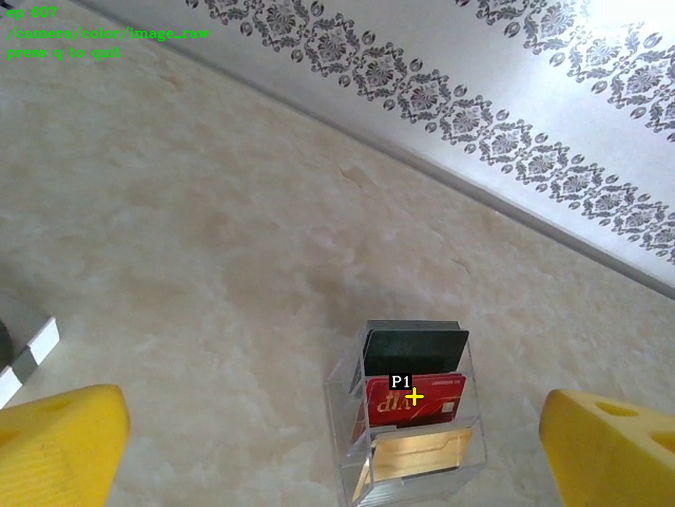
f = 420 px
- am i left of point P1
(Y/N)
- Y
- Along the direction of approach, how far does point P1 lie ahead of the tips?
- ~15.9 centimeters
